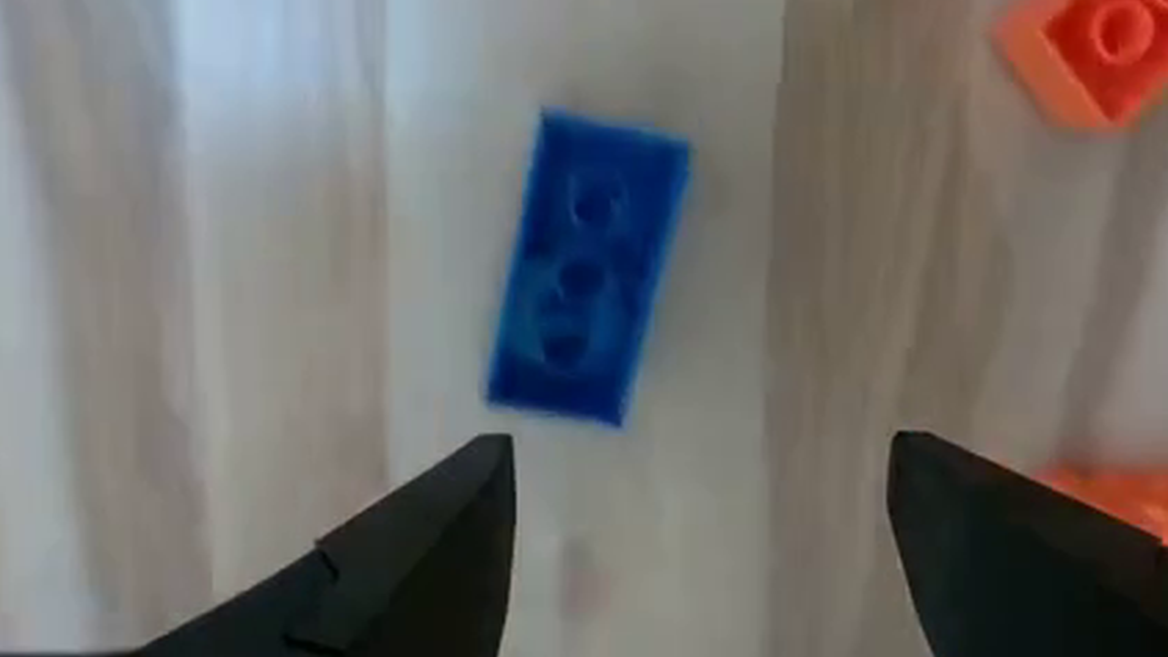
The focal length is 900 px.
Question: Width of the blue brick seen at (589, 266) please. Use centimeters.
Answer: 3.1 cm

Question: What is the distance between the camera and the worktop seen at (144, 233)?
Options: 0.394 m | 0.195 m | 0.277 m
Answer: 0.195 m

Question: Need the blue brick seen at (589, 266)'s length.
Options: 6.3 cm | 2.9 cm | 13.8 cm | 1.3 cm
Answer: 6.3 cm

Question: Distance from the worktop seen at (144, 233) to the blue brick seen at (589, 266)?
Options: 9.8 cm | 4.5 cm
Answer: 9.8 cm

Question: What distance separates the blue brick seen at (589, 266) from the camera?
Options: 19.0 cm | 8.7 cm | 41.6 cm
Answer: 19.0 cm

